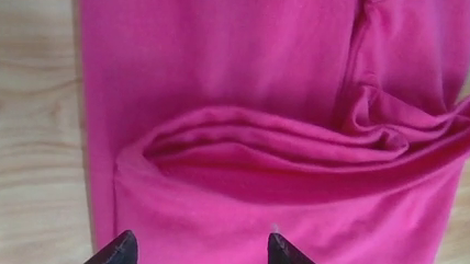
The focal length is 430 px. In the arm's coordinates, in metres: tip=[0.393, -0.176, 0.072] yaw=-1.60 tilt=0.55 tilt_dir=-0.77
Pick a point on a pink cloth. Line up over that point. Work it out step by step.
Pink cloth: pixel (276, 65)
Spot straight below the gripper: (160, 189)
Offset right in the picture ≈ 0.055 m
Offset up in the picture ≈ 0.050 m
Picture right, in the arm's axes = (cos(yaw), sin(yaw)) = (cos(-1.60), sin(-1.60)) = (-0.029, -1.000)
Picture up, in the arm's axes = (-sin(yaw), cos(yaw)) = (1.000, -0.029)
Move = offset right × picture right + offset up × picture up = 0.055 × (-0.029, -1.000) + 0.050 × (1.000, -0.029) = (0.048, -0.056) m
New position = tip + move = (0.393, -0.176) + (0.048, -0.056) = (0.441, -0.232) m
Distance to move = √(0.048² + (-0.056)²) = 0.074 m
Lined up to begin with (within 0.02 m)? 0.074 ≥ 0.02, so no
